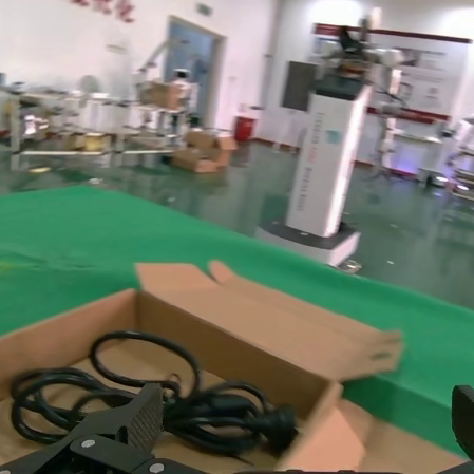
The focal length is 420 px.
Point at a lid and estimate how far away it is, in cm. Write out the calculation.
Pixel: (333, 346)
Edges: (137, 266), (394, 368)
Apparent size = √((394 − 137)² + (368 − 266)²) = 277 px
True size ≈ 31.1 cm
Depth = focal length × true size ÷ apparent size = 420 × 31.1 ÷ 277 = 47.2 cm
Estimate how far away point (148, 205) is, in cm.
92.6
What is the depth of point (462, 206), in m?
5.38
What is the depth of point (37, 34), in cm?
428.5
